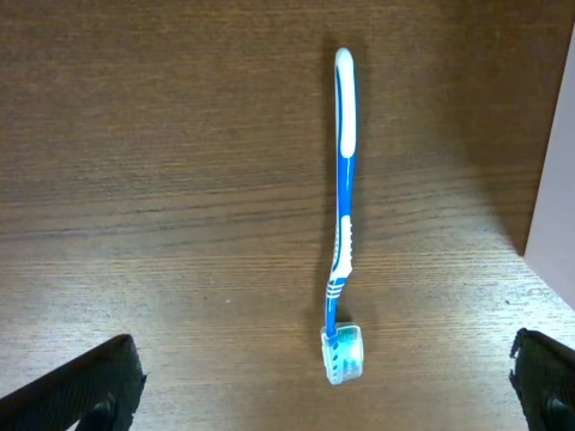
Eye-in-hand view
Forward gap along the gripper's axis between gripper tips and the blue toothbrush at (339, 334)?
around 108 mm
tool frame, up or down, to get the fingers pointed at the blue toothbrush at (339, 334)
down
